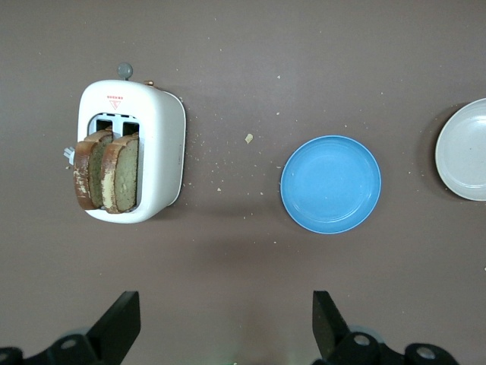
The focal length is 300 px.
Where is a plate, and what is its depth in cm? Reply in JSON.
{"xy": [331, 178], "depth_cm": 59.6}
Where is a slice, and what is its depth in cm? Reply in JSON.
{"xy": [120, 157], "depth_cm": 39.0}
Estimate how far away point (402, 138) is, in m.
0.579
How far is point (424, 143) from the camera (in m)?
0.579
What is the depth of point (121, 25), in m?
0.566
